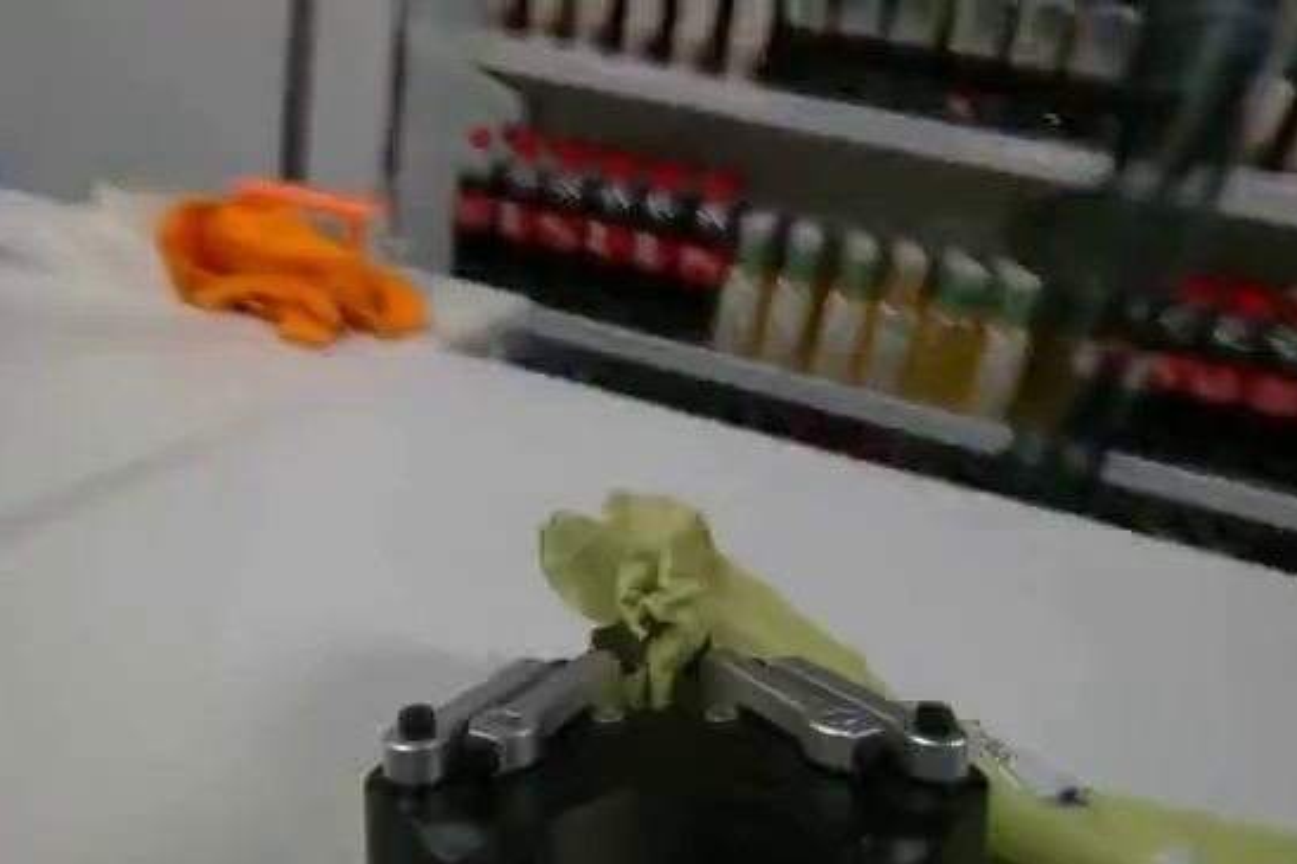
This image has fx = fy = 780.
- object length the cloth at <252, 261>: 24 cm
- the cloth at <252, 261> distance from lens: 69 cm
